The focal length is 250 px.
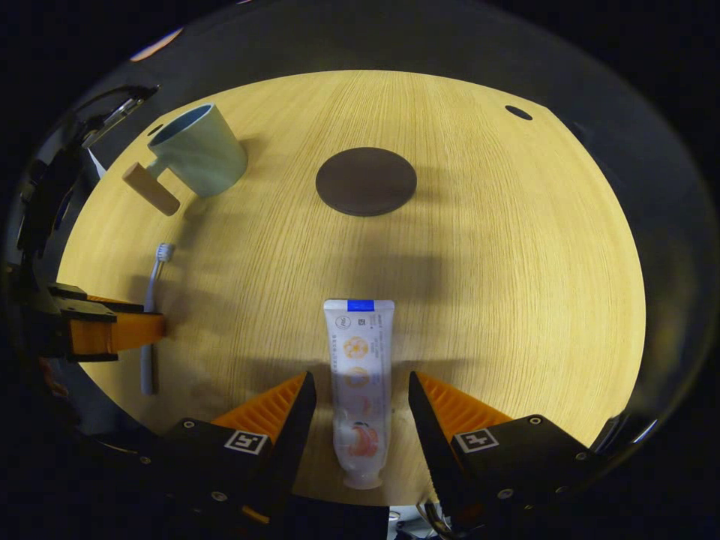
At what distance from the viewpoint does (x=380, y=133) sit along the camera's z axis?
212mm

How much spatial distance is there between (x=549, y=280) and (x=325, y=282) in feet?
0.590

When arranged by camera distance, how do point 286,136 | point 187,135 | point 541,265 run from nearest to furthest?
point 187,135
point 541,265
point 286,136

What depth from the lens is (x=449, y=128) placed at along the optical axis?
0.219 m

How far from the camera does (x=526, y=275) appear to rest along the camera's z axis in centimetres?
15.5

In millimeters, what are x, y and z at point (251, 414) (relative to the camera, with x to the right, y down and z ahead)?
(-50, 76, 84)

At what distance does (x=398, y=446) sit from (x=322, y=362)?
8.7 cm

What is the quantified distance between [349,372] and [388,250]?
0.306ft

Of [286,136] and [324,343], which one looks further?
[286,136]

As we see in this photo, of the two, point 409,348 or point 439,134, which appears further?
point 439,134

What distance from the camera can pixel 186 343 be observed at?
0.143 m

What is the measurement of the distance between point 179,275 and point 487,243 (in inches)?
9.97

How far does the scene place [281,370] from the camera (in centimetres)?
13.8

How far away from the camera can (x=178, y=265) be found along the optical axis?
0.166 meters

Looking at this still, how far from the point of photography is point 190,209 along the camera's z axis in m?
0.186

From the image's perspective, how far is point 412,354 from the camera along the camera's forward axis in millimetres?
140

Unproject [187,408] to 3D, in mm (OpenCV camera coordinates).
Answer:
(-140, 126, 125)

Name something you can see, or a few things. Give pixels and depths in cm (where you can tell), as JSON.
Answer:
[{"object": "cup", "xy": [202, 150], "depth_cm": 13.8}, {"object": "dark round coaster", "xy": [365, 181], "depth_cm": 18.4}, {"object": "white toothpaste tube", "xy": [359, 367]}]
